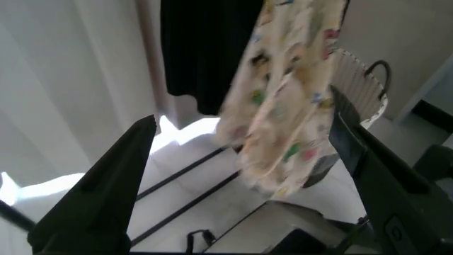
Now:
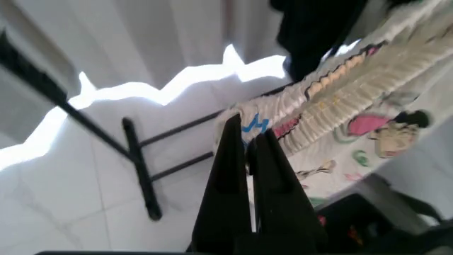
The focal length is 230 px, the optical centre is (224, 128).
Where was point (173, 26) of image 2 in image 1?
[108, 108]
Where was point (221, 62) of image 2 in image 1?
[160, 132]
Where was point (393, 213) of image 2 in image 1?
[329, 240]
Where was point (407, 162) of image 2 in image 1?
[336, 195]
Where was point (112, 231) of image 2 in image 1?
out of view
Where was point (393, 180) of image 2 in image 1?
[330, 213]
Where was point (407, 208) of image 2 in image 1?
[339, 233]
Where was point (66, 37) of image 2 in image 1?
out of view
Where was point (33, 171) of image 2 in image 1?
out of view
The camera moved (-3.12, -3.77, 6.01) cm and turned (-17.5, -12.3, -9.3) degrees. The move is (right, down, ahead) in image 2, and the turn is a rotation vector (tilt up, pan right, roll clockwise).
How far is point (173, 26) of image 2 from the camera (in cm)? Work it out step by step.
In image 1: (108, 108)
Lens distortion: small
Corrected for the turn = (108, 108) rotated by (17.5, 12.3, 9.3) degrees = (168, 22)
Parallax in x = 168 - 173 = -5 px, too small to triangulate
Depth by eye ≈ 72.8 cm
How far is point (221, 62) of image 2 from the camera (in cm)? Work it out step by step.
In image 1: (160, 132)
Lens distortion: small
Corrected for the turn = (160, 132) rotated by (17.5, 12.3, 9.3) degrees = (215, 54)
Parallax in y = 54 - 62 = -8 px, too small to triangulate
Depth by eye ≈ 97.3 cm
